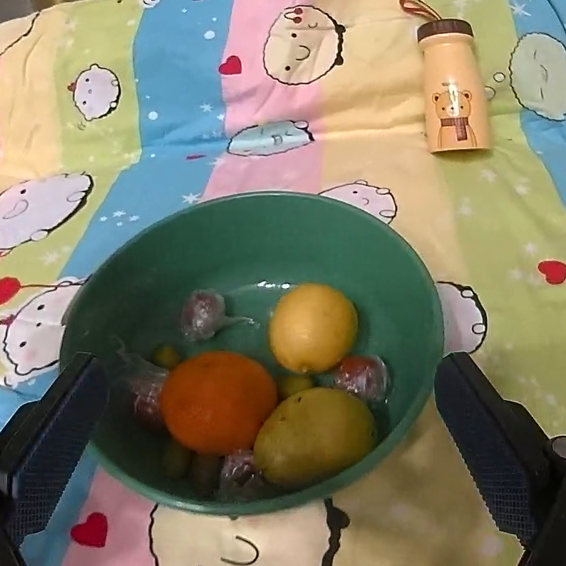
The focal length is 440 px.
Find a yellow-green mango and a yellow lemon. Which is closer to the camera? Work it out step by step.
Yellow-green mango: pixel (323, 434), depth: about 19.2 cm
Yellow lemon: pixel (313, 327), depth: about 25.0 cm
Depths: 19.2 < 25.0
Closer to the camera: yellow-green mango
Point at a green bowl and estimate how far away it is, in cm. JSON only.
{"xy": [206, 233], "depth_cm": 30.3}
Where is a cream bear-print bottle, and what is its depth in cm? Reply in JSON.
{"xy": [453, 98], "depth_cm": 39.8}
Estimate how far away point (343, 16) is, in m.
0.457
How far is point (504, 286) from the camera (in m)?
0.299
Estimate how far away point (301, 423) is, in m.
0.197
